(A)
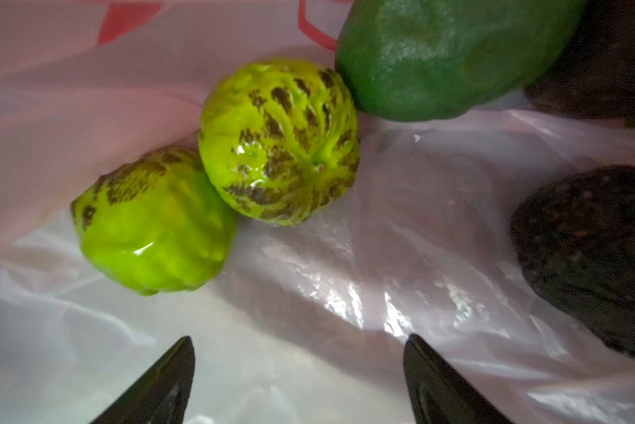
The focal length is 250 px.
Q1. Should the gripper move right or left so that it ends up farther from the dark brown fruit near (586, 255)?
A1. Left

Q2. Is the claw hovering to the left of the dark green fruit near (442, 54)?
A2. Yes

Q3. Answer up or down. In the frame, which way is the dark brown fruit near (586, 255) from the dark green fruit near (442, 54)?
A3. Down

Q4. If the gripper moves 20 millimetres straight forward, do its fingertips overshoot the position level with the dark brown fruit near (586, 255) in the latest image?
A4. Yes

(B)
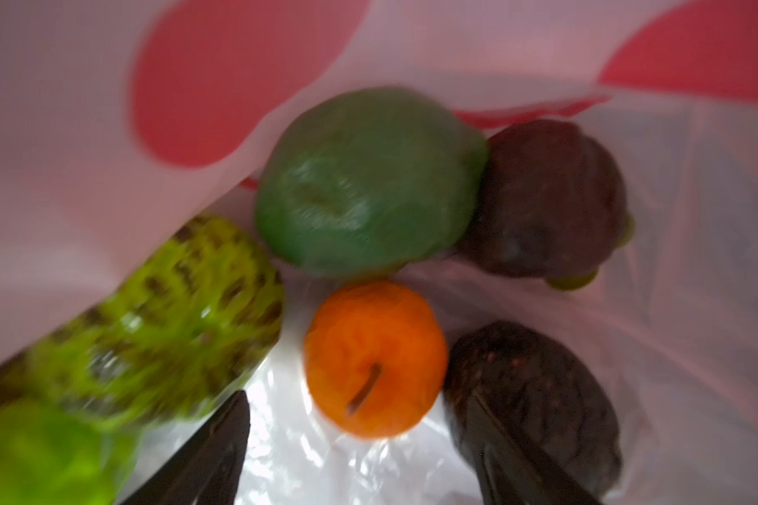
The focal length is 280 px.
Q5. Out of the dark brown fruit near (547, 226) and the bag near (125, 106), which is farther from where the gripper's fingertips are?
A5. The bag

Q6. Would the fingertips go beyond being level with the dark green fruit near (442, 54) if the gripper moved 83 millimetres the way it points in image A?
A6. Yes

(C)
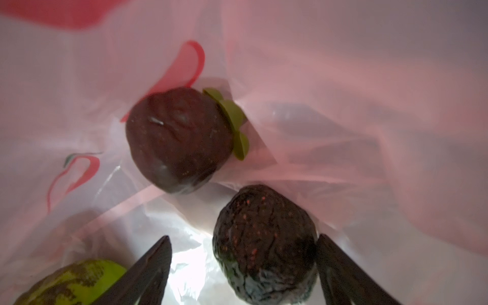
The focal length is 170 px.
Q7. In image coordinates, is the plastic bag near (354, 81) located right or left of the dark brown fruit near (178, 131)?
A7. Right

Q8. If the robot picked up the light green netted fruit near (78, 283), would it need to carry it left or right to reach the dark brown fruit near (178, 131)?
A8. Right

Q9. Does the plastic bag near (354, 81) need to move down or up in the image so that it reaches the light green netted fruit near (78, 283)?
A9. Down

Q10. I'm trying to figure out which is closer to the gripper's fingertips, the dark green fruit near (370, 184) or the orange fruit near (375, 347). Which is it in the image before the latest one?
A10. The orange fruit

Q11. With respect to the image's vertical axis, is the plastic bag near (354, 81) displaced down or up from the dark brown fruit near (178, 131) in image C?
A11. Up

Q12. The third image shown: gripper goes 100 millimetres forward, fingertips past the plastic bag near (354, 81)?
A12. Yes

